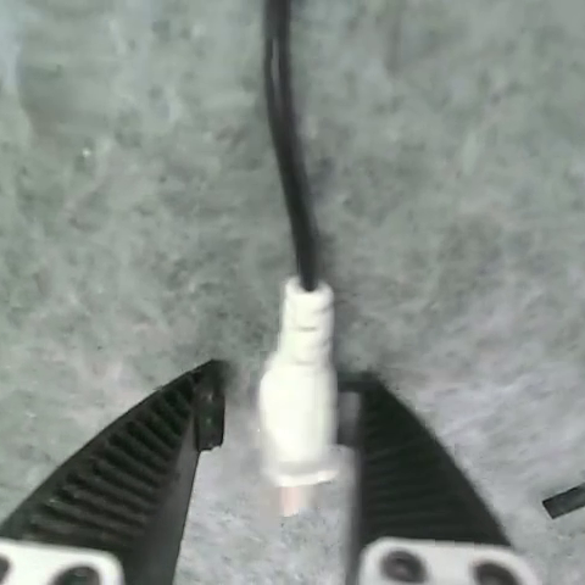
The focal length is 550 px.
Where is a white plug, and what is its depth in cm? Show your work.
Position in the image: (299, 393)
Edges: (258, 397), (336, 397)
Size in the image = 336 - 258 = 78 px
True size ≈ 1.7 cm
Distance from the camera = focal length * true size / size in the image = 550 * 1.7 / 78 = 12.0 cm
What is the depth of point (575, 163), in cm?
9.4
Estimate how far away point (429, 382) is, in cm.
12.4
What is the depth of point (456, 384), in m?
0.124
